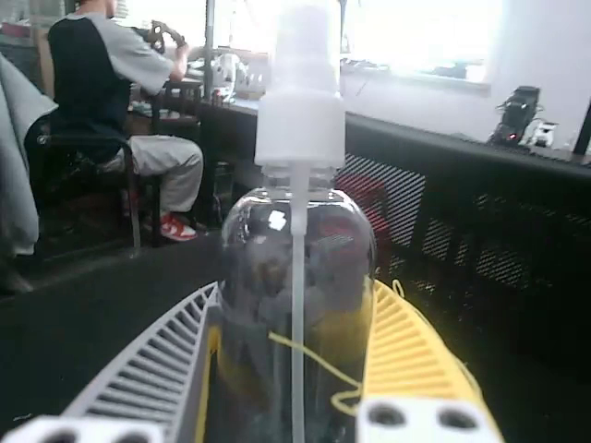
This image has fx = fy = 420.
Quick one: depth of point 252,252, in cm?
Close to 10.5 cm.
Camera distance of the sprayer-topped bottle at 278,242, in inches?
Around 4.0 in.
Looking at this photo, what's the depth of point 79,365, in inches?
It's roughly 13.4 in from the lens.
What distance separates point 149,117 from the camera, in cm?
Depth: 191.2 cm.
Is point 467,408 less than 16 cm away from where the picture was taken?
Yes.
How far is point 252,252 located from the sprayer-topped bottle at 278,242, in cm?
Close to 0.7 cm.
